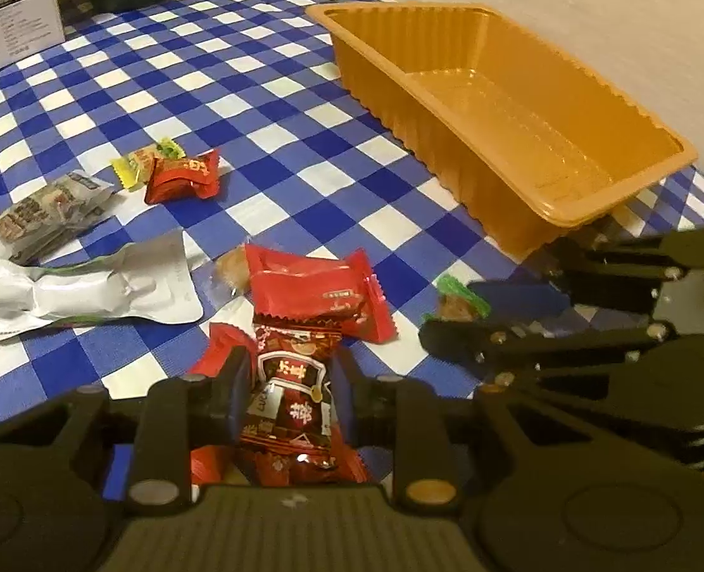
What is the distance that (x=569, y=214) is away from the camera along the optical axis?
8.13 inches

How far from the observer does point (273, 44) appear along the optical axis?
41.7 cm

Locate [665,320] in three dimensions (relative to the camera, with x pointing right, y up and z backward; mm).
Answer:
(113, -15, -142)

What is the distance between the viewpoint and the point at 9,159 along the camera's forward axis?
0.269 m

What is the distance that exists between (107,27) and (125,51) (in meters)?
0.082

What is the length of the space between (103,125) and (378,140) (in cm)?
20.8

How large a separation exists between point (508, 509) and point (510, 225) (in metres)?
0.218

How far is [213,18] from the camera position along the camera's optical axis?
44.7 cm

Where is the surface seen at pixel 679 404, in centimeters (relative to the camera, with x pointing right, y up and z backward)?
(9.4, -3.6, -10.8)

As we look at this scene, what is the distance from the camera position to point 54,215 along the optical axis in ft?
0.726

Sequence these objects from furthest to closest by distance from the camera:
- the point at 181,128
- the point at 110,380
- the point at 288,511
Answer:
the point at 181,128, the point at 110,380, the point at 288,511

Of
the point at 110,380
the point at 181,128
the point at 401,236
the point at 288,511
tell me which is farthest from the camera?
the point at 181,128

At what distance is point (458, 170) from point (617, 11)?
323mm

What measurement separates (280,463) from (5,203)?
244 millimetres

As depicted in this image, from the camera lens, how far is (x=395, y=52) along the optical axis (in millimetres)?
386

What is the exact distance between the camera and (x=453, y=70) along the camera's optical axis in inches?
16.85

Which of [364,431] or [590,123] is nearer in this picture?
[364,431]

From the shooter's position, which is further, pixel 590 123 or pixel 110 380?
pixel 590 123

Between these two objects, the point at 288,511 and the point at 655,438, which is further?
the point at 655,438

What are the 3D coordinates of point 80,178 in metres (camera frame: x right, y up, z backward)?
(-0.163, 0.063, -0.245)

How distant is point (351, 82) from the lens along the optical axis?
351mm

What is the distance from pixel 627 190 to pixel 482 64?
26.2 centimetres

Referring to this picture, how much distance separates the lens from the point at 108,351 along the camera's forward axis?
0.656 feet
